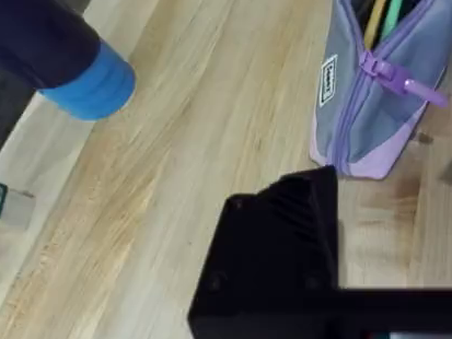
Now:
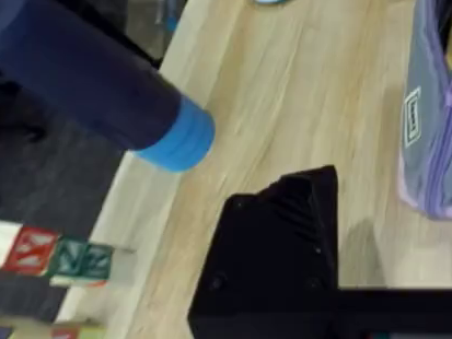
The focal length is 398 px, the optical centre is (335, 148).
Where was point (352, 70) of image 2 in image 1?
[280, 40]
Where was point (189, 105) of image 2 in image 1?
[110, 53]
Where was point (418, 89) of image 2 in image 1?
[335, 56]
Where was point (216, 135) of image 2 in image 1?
[135, 88]
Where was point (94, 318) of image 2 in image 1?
out of view
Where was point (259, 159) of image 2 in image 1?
[179, 114]
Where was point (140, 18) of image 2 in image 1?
out of view
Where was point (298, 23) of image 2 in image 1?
out of view
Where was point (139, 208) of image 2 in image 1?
[43, 153]
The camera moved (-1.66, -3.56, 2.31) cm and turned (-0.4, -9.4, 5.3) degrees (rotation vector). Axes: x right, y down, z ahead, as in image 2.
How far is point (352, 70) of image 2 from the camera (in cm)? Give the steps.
In image 1: (280, 40)
Lens distortion: small
Without the rotation = (280, 40) rotated by (0.4, 9.4, -5.3) degrees = (336, 41)
Shift in y = 41 - 70 = -29 px
Pixels from centre = 41 - 148 = -107 px
Depth = (focal length * move down - pixels from centre * move ahead) / shift = (398 * (-3.56) - (-107) * 2.31) / (-29) = (-1416.88 - (-247.17)) / (-29) = -1169.71 / (-29) = 40.3 cm
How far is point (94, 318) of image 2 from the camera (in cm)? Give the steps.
In image 1: out of view, so can't triangulate
Depth: about 36.9 cm
